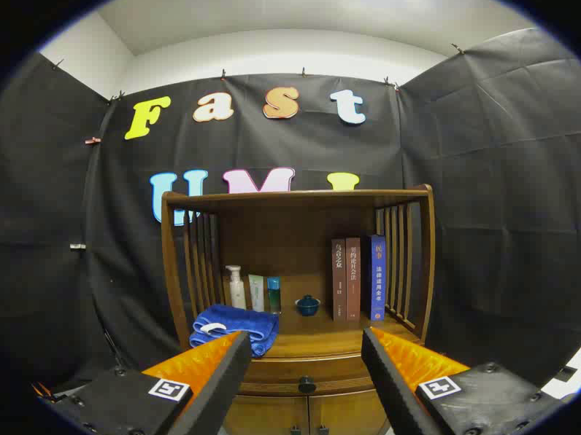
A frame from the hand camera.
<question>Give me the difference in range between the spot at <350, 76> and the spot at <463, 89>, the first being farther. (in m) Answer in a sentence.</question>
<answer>My estimate is 0.495 meters.</answer>
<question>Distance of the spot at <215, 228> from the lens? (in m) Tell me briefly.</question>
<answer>Close to 0.759 meters.</answer>
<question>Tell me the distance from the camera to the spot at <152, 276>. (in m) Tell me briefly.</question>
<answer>Somewhere near 1.048 meters.</answer>
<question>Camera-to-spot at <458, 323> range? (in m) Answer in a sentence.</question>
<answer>It's 0.773 meters away.</answer>
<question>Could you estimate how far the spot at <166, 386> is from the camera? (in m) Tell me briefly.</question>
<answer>Around 0.059 meters.</answer>
